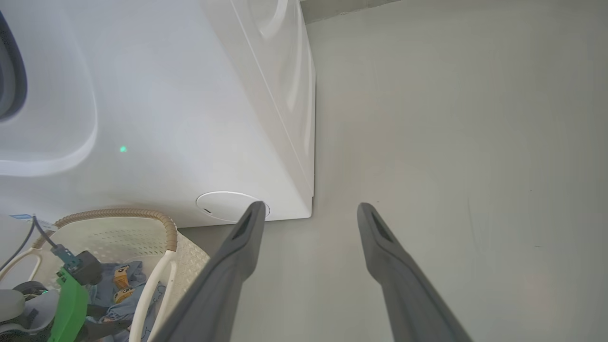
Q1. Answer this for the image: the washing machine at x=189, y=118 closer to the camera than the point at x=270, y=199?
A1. Yes

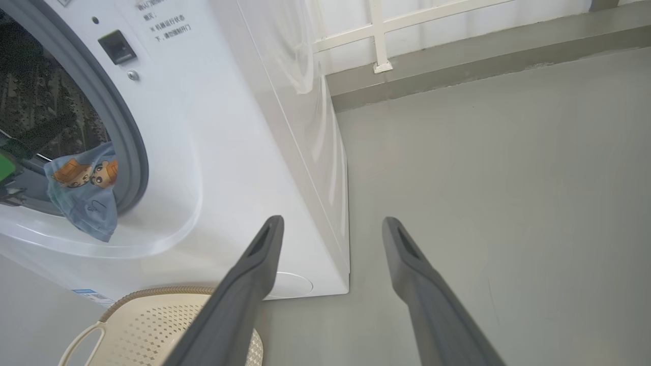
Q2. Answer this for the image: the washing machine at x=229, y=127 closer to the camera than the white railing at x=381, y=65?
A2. Yes

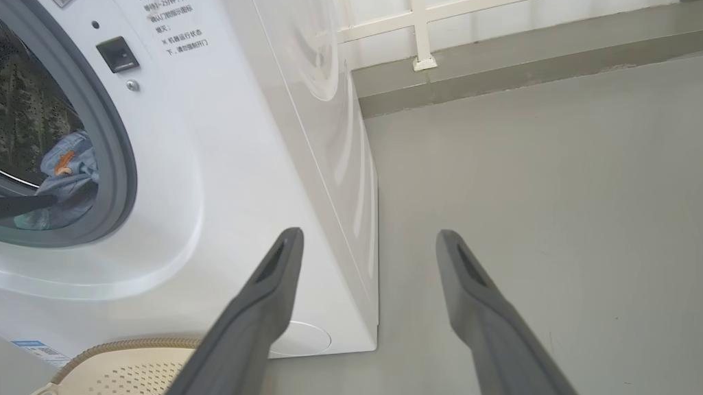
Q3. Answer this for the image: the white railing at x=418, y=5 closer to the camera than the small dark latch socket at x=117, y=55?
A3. No

